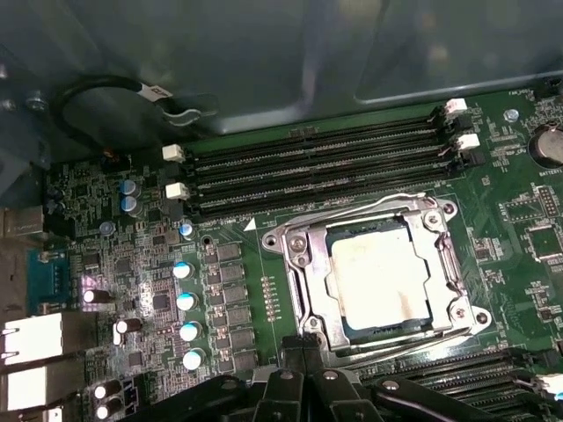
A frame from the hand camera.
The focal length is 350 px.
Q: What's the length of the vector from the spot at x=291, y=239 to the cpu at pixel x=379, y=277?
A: Best guess: 4.6 cm.
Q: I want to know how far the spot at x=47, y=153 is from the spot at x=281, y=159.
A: About 10.8 cm.
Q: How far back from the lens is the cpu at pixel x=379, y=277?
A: Estimated at 16.6 cm.
